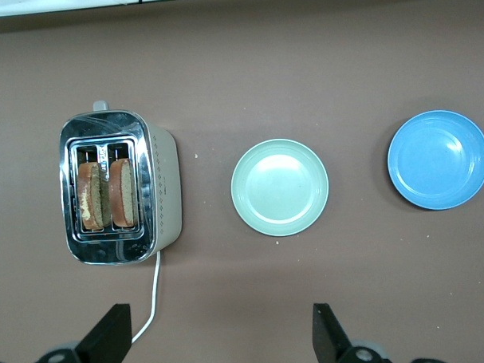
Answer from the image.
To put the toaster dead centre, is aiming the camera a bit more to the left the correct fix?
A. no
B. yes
B
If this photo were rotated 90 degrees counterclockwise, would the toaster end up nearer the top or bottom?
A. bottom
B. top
A
